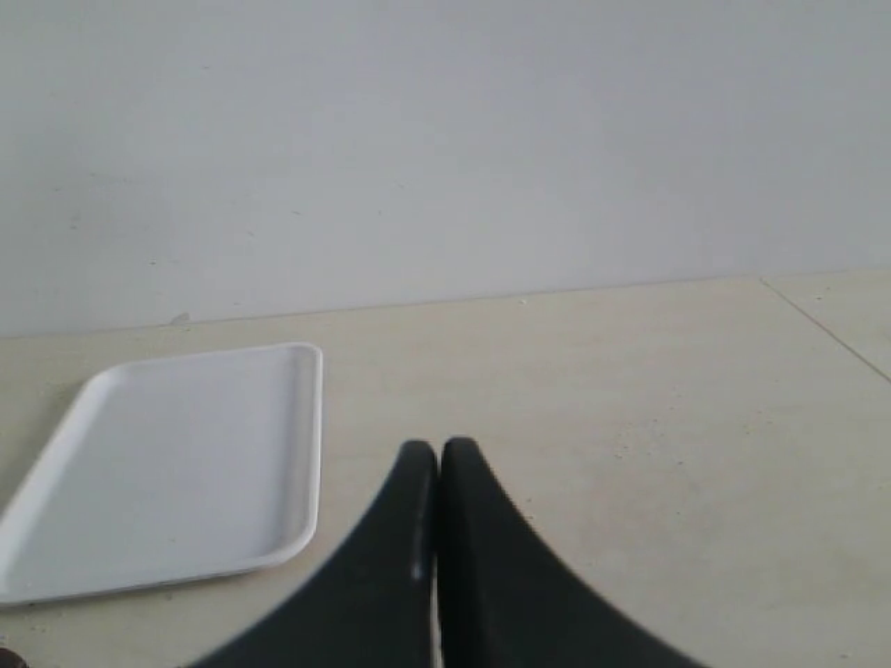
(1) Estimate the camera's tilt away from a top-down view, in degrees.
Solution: Approx. 62 deg.
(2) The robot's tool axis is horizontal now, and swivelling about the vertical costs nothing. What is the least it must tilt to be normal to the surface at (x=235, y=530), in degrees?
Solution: Approx. 90 deg.
